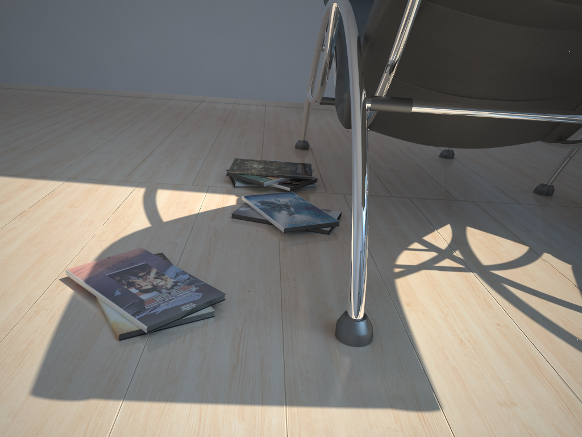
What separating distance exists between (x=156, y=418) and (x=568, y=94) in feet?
4.07

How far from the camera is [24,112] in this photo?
2.99 metres

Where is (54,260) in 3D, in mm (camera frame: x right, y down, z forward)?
(-563, 100, 1202)

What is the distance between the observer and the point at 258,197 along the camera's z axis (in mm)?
1675

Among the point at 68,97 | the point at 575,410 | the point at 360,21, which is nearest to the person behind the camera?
the point at 575,410

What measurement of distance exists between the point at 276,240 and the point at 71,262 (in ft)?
1.74

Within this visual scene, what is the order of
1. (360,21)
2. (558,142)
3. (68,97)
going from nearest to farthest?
(558,142), (360,21), (68,97)

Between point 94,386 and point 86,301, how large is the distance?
280 mm

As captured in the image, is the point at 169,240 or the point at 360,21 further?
the point at 360,21

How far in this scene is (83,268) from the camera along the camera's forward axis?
3.64 ft

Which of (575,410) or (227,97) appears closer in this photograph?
(575,410)

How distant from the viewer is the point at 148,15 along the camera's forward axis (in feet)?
12.4

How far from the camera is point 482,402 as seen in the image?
2.72ft

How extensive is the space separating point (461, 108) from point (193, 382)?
2.51 feet

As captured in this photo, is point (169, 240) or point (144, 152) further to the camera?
point (144, 152)

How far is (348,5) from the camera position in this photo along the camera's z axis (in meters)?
1.29

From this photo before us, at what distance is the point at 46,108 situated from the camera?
3188mm

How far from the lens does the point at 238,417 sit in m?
0.76

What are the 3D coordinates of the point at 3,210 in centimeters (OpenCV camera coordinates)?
(-85, -2, 148)

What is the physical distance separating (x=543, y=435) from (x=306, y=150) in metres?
1.94

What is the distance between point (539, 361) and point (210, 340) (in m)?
0.62

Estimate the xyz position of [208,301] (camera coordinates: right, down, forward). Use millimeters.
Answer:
(-166, 167, 1019)

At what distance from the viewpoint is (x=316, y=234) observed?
4.87ft
